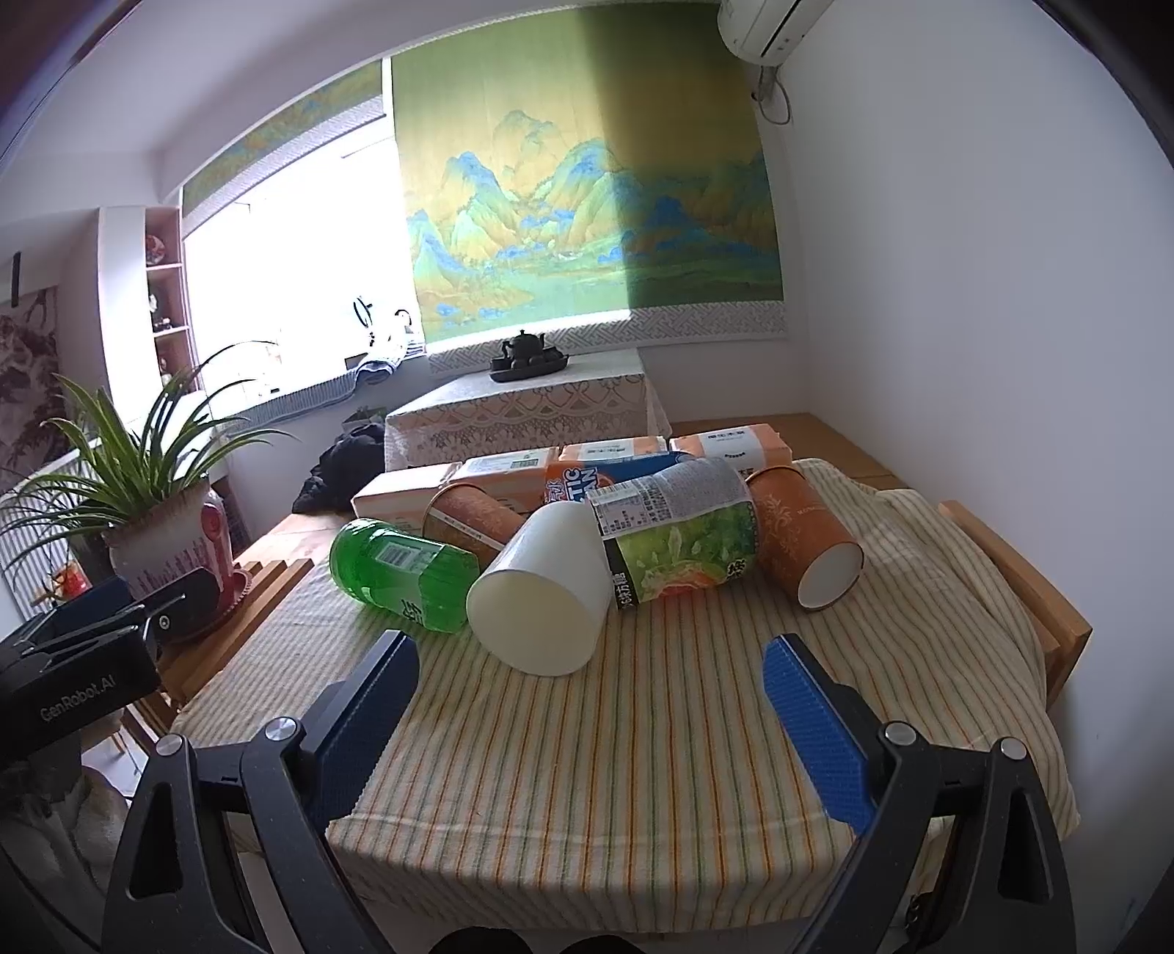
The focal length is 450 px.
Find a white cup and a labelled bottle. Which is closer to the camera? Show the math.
White cup: pixel (542, 591), depth ≈ 22.3 cm
Labelled bottle: pixel (679, 540), depth ≈ 26.1 cm
Compare the depths: 22.3 < 26.1
Closer to the camera: white cup
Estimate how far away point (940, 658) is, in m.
0.188
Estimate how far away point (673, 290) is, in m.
1.581
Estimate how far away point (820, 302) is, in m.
1.391
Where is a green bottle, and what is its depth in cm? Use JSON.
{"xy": [400, 566], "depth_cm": 27.8}
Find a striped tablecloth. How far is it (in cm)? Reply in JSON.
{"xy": [661, 742], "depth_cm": 19.7}
